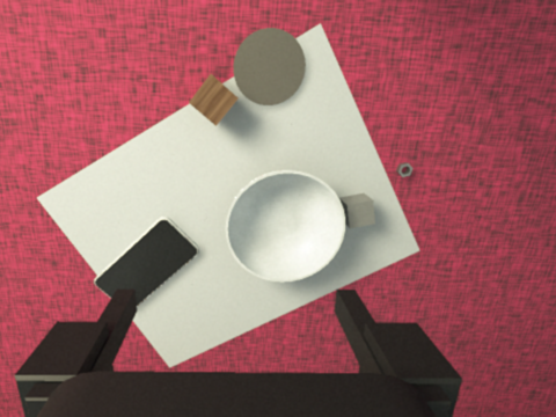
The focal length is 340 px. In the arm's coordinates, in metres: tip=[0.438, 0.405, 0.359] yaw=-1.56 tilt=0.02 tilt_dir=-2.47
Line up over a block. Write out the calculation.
Block: pixel (358, 210)
Spot straight below the gripper: (232, 165)
Gap right in the image ~ 0.159 m
Gap up in the image ~ -0.053 m
Image right, in the arm's axes = (cos(yaw), sin(yaw)) = (cos(-1.56), sin(-1.56)) = (0.011, -1.000)
Image up, in the arm's axes = (-sin(yaw), cos(yaw)) = (1.000, 0.011)
Move = gap right * image right + gap up * image up = 0.159 * (0.011, -1.000) + (-0.053) * (1.000, 0.011) = (-0.051, -0.160) m
Goal = tip + move = (0.438, 0.405) + (-0.051, -0.160) = (0.387, 0.245) m
Distance to move = sqrt((-0.051)**2 + (-0.160)**2) = 0.168 m
Already lined up (within 0.02 m)? 0.168 >= 0.02, so no
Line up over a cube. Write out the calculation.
Cube: pixel (213, 100)
Spot straight below the gripper: (232, 165)
Gap right in the image ~ -0.020 m
Gap up in the image ~ 0.082 m
Image right, in the arm's axes = (cos(yaw), sin(yaw)) = (cos(-1.56), sin(-1.56)) = (0.011, -1.000)
Image up, in the arm's axes = (-sin(yaw), cos(yaw)) = (1.000, 0.011)
Move = gap right * image right + gap up * image up = -0.020 * (0.011, -1.000) + 0.082 * (1.000, 0.011) = (0.082, 0.021) m
Goal = tip + move = (0.438, 0.405) + (0.082, 0.021) = (0.520, 0.426) m
Distance to move = sqrt(0.082**2 + 0.021**2) = 0.085 m
Already lined up (within 0.02 m)? 0.085 >= 0.02, so no
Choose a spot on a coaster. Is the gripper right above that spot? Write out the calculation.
Coaster: pixel (269, 66)
Spot straight below the gripper: (232, 165)
Gap right in the image ~ 0.045 m
Gap up in the image ~ 0.119 m
Image right, in the arm's axes = (cos(yaw), sin(yaw)) = (cos(-1.56), sin(-1.56)) = (0.011, -1.000)
Image up, in the arm's axes = (-sin(yaw), cos(yaw)) = (1.000, 0.011)
Move = gap right * image right + gap up * image up = 0.045 * (0.011, -1.000) + 0.119 * (1.000, 0.011) = (0.119, -0.044) m
Goal = tip + move = (0.438, 0.405) + (0.119, -0.044) = (0.557, 0.361) m
Distance to move = sqrt(0.119**2 + (-0.044)**2) = 0.127 m
Lined up (within 0.02 m)? 0.127 >= 0.02, so no
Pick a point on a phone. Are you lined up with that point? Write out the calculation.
Phone: pixel (148, 261)
Spot straight below the gripper: (232, 165)
Gap right in the image ~ -0.119 m
Gap up in the image ~ -0.136 m
Image right, in the arm's axes = (cos(yaw), sin(yaw)) = (cos(-1.56), sin(-1.56)) = (0.011, -1.000)
Image up, in the arm's axes = (-sin(yaw), cos(yaw)) = (1.000, 0.011)
Move = gap right * image right + gap up * image up = -0.119 * (0.011, -1.000) + (-0.136) * (1.000, 0.011) = (-0.137, 0.118) m
Goal = tip + move = (0.438, 0.405) + (-0.137, 0.118) = (0.301, 0.523) m
Distance to move = sqrt((-0.137)**2 + 0.118**2) = 0.181 m
Lined up (within 0.02 m)? 0.181 >= 0.02, so no
